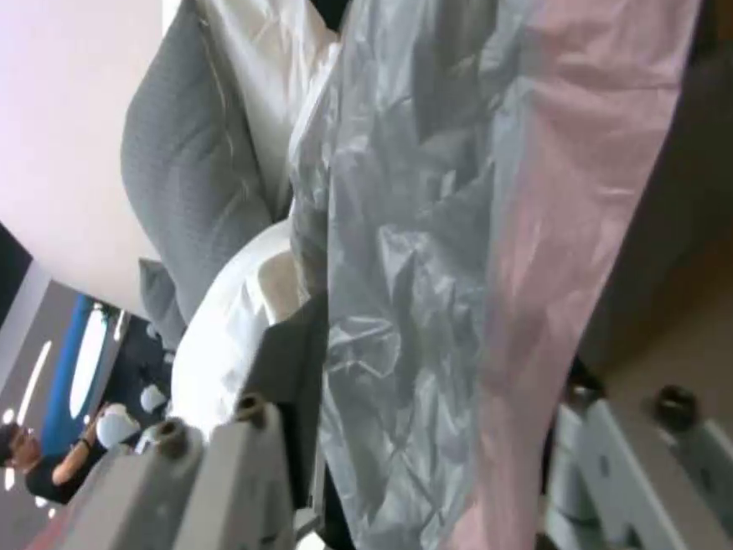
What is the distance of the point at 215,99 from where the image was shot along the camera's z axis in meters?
0.644

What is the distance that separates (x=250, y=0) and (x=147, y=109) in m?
0.211

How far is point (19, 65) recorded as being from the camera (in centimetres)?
122.0

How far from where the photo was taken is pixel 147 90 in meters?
0.658

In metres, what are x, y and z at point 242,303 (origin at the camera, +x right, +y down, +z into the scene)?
(-0.114, 0.020, 0.377)

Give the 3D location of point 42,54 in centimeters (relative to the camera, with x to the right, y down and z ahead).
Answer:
(-91.8, -46.9, 115.3)

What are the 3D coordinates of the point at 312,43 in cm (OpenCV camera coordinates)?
(-8.6, -27.7, 64.9)

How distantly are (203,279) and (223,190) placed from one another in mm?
117

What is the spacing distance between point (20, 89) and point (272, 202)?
45.79 inches

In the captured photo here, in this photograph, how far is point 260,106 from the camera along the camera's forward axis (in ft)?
2.208

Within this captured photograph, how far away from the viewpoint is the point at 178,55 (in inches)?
25.09

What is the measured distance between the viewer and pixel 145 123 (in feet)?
2.162

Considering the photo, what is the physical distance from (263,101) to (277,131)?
4.1 cm

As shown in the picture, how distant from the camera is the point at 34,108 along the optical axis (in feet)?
4.490

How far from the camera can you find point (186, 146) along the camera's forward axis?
0.630 meters

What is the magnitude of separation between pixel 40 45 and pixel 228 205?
938mm

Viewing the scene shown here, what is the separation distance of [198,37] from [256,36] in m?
0.090

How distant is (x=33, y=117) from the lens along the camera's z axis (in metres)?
1.408
